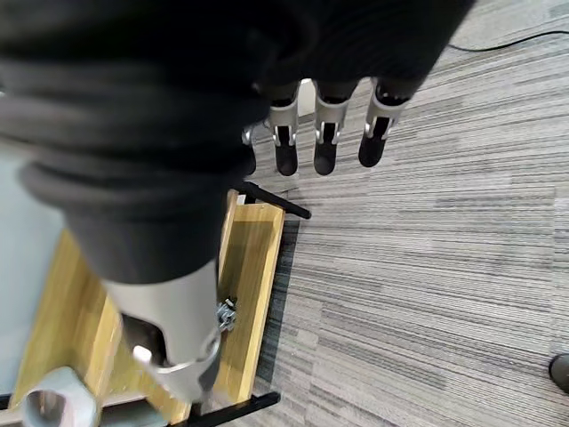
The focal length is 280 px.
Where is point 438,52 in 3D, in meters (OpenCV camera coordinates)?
(0.046, -0.047, 0.076)

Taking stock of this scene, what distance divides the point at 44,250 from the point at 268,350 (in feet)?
1.946

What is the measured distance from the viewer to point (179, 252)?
53 millimetres

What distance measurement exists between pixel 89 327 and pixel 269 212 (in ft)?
1.610

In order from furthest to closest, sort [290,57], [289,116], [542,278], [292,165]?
[542,278] > [292,165] > [289,116] > [290,57]

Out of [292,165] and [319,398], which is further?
[319,398]

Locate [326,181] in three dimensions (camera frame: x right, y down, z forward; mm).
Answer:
(164, -130, 815)

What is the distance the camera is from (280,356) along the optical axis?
766 mm

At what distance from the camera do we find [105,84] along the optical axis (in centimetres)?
3.8

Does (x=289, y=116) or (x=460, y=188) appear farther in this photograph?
(x=460, y=188)

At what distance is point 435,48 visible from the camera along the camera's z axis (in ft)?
0.241

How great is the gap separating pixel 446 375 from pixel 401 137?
1.753 feet

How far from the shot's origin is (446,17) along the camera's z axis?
64 millimetres

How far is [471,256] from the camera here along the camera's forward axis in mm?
544

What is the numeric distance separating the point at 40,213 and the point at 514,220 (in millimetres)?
921

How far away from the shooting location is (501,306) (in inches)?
19.57

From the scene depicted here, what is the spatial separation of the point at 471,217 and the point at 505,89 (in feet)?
0.935

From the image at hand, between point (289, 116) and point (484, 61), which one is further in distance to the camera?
point (484, 61)

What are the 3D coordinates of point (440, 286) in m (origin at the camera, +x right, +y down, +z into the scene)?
(0.344, 0.120, 0.564)

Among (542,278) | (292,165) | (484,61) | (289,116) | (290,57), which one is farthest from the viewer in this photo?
(484,61)

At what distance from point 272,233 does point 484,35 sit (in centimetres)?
68.3

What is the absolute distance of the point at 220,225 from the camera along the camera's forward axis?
61mm

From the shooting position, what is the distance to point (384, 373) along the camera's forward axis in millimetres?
589
